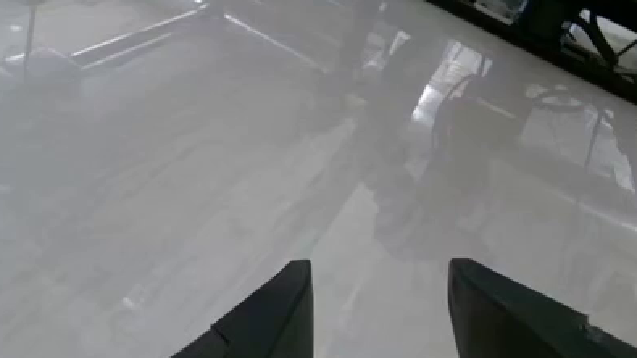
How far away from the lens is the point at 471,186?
1.122 feet

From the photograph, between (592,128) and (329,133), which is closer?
(329,133)

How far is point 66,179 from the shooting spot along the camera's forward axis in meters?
0.228

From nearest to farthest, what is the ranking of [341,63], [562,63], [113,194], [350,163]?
1. [113,194]
2. [350,163]
3. [341,63]
4. [562,63]

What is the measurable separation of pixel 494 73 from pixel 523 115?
0.254ft

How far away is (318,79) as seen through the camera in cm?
38.6

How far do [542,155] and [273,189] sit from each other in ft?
0.829

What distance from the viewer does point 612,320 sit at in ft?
0.921

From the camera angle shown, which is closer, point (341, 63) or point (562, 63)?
point (341, 63)

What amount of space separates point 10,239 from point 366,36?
1.211ft

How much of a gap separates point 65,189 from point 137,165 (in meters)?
0.036

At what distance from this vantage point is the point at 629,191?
42.1cm

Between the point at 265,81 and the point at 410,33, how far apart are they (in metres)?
0.239

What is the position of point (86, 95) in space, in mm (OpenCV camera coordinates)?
(-122, -44, 279)

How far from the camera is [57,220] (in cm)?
21.0

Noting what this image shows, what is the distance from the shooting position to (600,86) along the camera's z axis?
61.9 cm

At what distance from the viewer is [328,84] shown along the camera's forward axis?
38.5cm

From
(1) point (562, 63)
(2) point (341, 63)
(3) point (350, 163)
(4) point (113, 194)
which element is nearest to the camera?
(4) point (113, 194)

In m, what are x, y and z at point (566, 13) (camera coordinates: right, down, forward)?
(0.290, -0.193, 0.606)

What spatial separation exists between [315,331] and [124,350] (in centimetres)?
7.4

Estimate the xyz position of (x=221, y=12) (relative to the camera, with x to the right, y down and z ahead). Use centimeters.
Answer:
(-7.7, -13.3, 42.2)

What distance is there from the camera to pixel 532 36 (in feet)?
2.061
